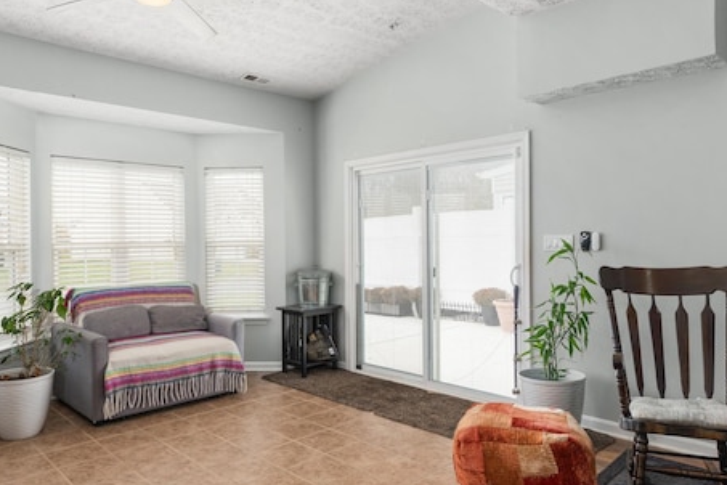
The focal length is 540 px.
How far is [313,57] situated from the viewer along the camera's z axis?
458 centimetres

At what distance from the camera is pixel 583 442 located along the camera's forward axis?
225 centimetres

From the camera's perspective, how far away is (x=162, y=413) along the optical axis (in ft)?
12.8

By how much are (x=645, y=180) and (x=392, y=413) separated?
227cm

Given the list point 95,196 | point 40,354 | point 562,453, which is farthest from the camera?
point 95,196

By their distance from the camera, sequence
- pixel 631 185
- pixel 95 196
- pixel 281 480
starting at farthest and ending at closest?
1. pixel 95 196
2. pixel 631 185
3. pixel 281 480

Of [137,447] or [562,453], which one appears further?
[137,447]

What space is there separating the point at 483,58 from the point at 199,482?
3.40 m

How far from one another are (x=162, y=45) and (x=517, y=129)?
2.71 m

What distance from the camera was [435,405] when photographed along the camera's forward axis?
408 cm

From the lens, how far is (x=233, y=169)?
210 inches

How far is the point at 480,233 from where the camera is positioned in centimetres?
419

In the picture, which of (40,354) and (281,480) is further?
(40,354)

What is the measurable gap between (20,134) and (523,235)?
390 centimetres

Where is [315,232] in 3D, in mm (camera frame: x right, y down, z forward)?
(-503, -107, 5556)

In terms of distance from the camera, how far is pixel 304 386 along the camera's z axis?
463cm

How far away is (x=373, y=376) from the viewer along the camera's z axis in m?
4.97

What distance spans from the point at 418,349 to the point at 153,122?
309 centimetres

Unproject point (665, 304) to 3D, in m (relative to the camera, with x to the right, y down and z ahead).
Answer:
(1.77, 0.36, 3.23)

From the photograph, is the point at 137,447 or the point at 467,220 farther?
the point at 467,220

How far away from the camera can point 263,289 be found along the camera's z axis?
533 cm

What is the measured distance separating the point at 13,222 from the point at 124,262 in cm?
100

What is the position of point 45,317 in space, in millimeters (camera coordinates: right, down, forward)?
(-2438, 573, 4036)
